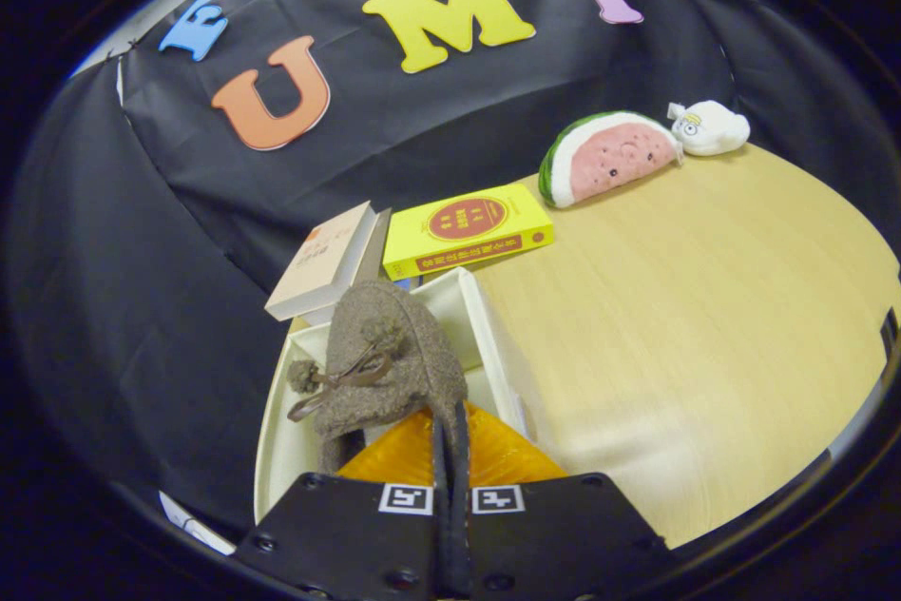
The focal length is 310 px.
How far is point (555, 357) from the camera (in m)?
0.30
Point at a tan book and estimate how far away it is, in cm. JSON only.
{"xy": [326, 262], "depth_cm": 48.0}
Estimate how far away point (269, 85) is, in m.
0.52
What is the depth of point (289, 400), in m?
0.20
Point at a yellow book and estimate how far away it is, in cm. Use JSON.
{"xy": [469, 228], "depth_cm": 48.1}
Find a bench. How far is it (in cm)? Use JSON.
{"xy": [701, 322], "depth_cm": 24.9}
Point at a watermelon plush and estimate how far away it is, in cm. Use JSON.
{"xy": [605, 157], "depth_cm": 44.7}
